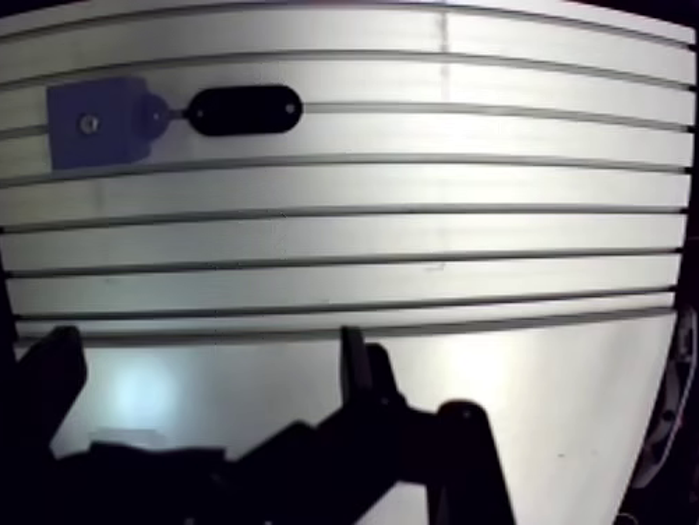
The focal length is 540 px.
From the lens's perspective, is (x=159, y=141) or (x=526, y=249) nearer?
(x=159, y=141)

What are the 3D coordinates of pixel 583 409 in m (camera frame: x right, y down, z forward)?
(0.301, 0.183, 0.615)

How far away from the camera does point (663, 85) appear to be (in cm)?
52.0

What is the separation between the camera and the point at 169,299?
1.708 ft

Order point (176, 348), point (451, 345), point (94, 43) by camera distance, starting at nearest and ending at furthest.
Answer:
point (94, 43) → point (176, 348) → point (451, 345)

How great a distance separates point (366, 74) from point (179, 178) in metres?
0.202

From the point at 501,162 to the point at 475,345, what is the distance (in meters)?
0.197

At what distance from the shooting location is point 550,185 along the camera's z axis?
0.535m

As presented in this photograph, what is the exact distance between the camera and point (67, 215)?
0.482 meters

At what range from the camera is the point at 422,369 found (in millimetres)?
569

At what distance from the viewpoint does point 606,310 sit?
0.590m

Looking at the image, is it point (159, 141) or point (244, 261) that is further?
point (244, 261)

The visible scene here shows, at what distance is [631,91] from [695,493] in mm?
2216

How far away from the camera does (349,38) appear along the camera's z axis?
469 mm

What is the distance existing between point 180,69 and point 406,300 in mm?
323

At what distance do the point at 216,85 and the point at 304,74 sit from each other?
0.082 metres

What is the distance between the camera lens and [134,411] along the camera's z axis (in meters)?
0.541

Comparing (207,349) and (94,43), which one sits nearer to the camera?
(94,43)

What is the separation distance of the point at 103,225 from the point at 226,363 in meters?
0.191

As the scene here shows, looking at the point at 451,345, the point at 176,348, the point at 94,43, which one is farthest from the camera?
the point at 451,345

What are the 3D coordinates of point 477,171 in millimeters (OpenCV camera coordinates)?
(129, -91, 522)

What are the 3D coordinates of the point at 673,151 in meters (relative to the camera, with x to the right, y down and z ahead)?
(0.387, -0.132, 0.541)

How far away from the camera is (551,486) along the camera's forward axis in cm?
64.8
